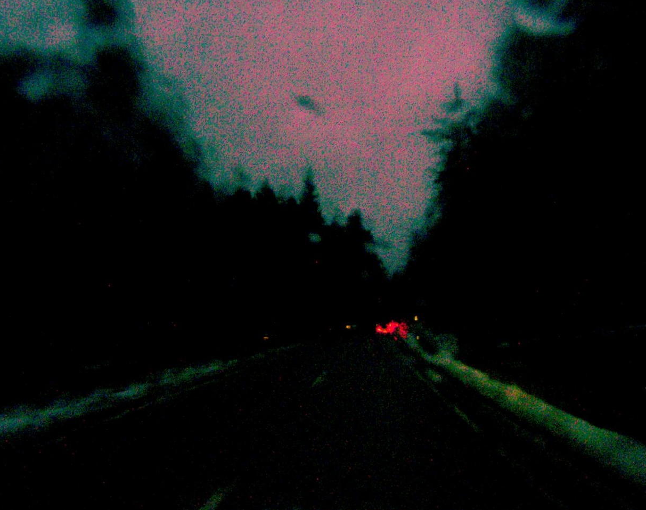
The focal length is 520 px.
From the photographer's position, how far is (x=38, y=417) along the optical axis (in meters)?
10.6

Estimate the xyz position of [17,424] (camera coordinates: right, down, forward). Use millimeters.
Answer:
(-5289, 2907, 8985)

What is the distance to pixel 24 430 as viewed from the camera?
26.8 feet

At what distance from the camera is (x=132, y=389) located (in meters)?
14.4

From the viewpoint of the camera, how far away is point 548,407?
7.68 metres

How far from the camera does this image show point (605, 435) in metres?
5.58

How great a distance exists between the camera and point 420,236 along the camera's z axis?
2571 inches

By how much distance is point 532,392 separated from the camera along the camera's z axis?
347 inches

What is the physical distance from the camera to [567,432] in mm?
6077

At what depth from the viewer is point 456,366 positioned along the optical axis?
15.3 m
